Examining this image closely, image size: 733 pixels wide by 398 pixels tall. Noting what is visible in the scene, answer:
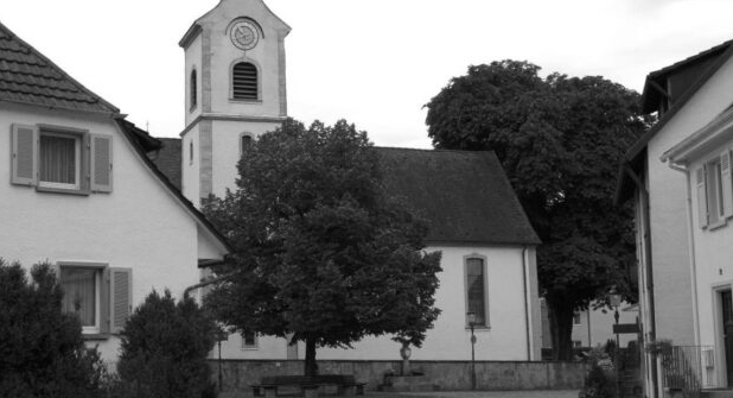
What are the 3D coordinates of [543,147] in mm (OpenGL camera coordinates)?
(8093, 2331, -57691)

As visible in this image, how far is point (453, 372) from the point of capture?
5136 cm

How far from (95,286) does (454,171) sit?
128 feet

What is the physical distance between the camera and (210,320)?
1821cm

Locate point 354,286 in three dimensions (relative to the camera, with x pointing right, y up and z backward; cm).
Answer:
(-39, -273, -3924)

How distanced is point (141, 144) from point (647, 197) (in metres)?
12.6

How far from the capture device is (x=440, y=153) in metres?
60.9

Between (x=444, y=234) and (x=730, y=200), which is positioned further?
(x=444, y=234)

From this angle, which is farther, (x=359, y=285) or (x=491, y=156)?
(x=491, y=156)

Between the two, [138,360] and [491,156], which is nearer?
[138,360]

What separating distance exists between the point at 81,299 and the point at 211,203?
21.3 metres

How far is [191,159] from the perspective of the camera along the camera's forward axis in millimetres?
59673

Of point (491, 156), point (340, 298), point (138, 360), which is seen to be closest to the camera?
point (138, 360)

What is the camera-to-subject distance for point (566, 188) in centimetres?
5872

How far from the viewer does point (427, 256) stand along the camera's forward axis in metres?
41.5

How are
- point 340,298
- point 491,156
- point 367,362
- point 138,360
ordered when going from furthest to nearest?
point 491,156, point 367,362, point 340,298, point 138,360

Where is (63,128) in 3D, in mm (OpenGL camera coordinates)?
(-5231, 1207, -21579)

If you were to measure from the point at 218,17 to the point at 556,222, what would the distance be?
18.9 meters

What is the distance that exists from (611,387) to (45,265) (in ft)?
59.6

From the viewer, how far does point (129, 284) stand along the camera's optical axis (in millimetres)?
22198

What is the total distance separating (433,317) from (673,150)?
51.3 feet

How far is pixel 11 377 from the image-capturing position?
13.9 meters

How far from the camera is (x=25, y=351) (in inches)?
555
